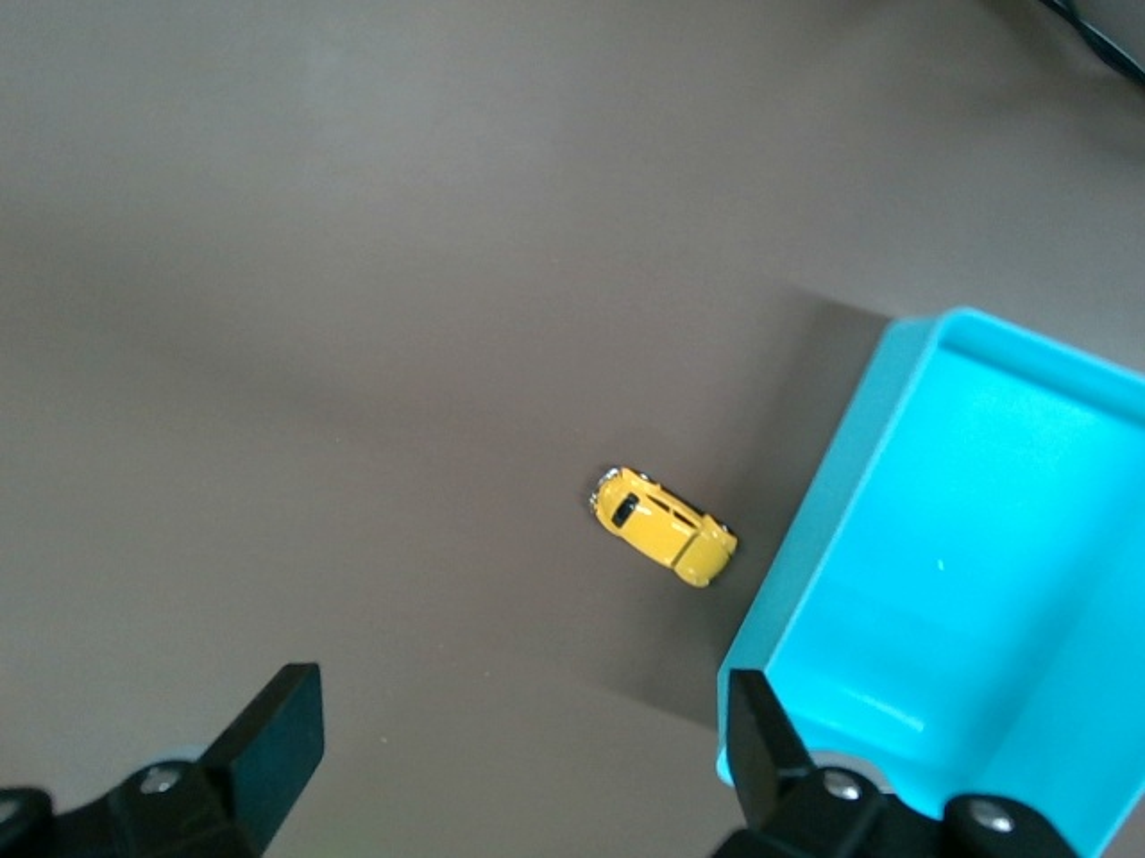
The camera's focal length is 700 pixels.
How wide must the gripper open to fit around the yellow beetle car (cm)? Answer: 4.7 centimetres.
How far does the yellow beetle car extend at its longest (cm)? Answer: 10.8 centimetres.
Say the depth of the turquoise bin. Answer in cm. Answer: 48.9 centimetres.
